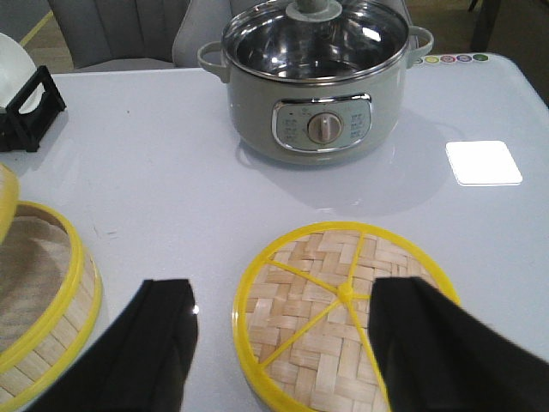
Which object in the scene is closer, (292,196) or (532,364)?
(532,364)

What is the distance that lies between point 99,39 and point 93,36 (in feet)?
0.072

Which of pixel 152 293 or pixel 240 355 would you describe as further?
pixel 240 355

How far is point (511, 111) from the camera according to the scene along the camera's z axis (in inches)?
25.48

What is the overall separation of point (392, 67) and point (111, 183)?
1.307 feet

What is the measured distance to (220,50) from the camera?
0.588m

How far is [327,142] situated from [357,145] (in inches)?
1.92

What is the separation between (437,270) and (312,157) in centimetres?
20.4

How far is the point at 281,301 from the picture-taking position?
1.345 ft

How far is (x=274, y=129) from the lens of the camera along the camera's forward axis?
0.521m

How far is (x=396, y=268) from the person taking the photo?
429 mm

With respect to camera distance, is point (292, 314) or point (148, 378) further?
point (292, 314)

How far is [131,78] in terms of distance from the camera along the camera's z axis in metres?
0.789

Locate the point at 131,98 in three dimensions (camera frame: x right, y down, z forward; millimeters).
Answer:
(-244, -171, 741)

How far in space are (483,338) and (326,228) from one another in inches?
15.91

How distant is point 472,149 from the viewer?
1.943ft

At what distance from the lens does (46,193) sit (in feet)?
1.911

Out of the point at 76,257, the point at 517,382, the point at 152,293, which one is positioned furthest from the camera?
the point at 76,257

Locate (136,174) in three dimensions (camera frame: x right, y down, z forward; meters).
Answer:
(-0.191, -0.030, 0.599)

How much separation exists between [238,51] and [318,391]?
0.404 metres

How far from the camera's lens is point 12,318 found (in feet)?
1.366

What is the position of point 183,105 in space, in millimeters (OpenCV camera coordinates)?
(-150, -154, 717)

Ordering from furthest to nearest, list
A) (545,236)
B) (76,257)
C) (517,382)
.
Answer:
(545,236)
(76,257)
(517,382)
